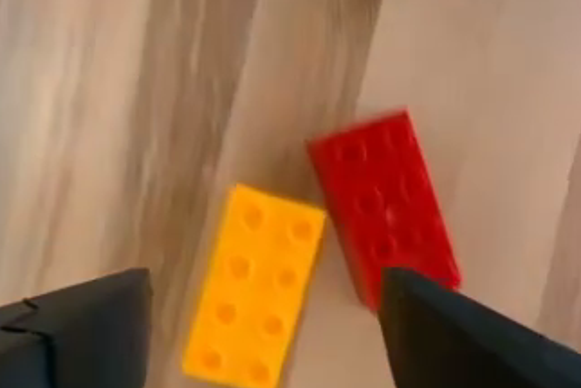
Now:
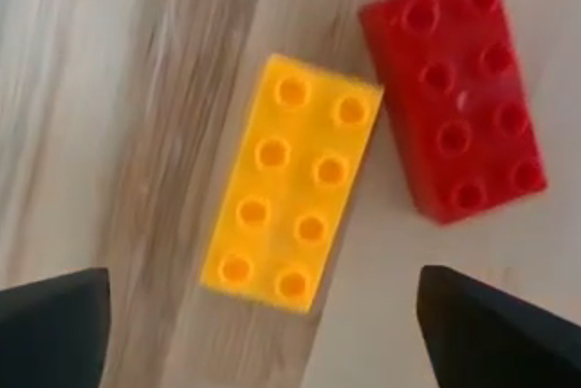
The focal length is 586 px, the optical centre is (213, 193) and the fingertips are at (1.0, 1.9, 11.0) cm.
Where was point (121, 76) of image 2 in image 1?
[114, 203]
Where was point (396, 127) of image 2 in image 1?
[340, 236]
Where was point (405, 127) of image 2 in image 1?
[346, 237]
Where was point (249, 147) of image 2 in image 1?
[220, 261]
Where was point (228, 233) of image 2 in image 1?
[205, 330]
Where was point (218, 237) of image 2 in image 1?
[196, 333]
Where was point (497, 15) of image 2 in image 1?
[411, 151]
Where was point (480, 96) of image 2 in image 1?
[402, 214]
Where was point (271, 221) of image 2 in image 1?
[241, 319]
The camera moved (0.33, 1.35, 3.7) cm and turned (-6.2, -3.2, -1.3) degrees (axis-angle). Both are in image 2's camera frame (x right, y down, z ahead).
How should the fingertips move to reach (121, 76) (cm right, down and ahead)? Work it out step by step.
Match in image 1: (114, 203)
Lens distortion: small
Without the rotation = (114, 203) rotated by (6.2, 3.2, 1.3) degrees = (148, 138)
Shift in y = 138 - 76 = 62 px
Pixels from centre = 138 - 193 = -55 px
Depth = (focal length · move down - pixels from centre · move ahead) / shift = (586 · 1.35 - (-55) · 3.7) / 62 = (791.1 - (-203.5)) / 62 = 994.6 / 62 = 16.0 cm
Right of the camera = (x - centre x) · depth / focal length = (121 - 213) · 16.0 / 586 = -2.5 cm
Down from the camera = (y - centre y) · depth / focal length = (76 - 193) · 16.0 / 586 = -3.2 cm
From the fingertips = (right, down, depth) - fingertips = (-2.5, -3.2, 16.0) - (1.0, 1.9, 11.0) = (-3.5, -5.1, 5.0) cm
Between the fingers? no
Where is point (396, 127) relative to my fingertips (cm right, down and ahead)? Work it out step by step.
Match in image 1: (340, 236)
Lens distortion: small
Without the rotation = (340, 236) rotated by (6.2, 3.2, 1.3) degrees = (374, 176)
Shift in y = 176 - 127 = 49 px
Pixels from centre = 176 - 193 = -17 px
Depth = (focal length · move down - pixels from centre · move ahead) / shift = (586 · 1.35 - (-17) · 3.7) / 49 = (791.1 - (-62.9)) / 49 = 854 / 49 = 17.4 cm
Right of the camera = (x - centre x) · depth / focal length = (396 - 213) · 17.4 / 586 = 5.4 cm
Down from the camera = (y - centre y) · depth / focal length = (127 - 193) · 17.4 / 586 = -2.0 cm
From the fingertips = (right, down, depth) - fingertips = (5.4, -2.0, 17.4) - (1.0, 1.9, 11.0) = (4.4, -3.9, 6.4) cm
Between the fingers? no
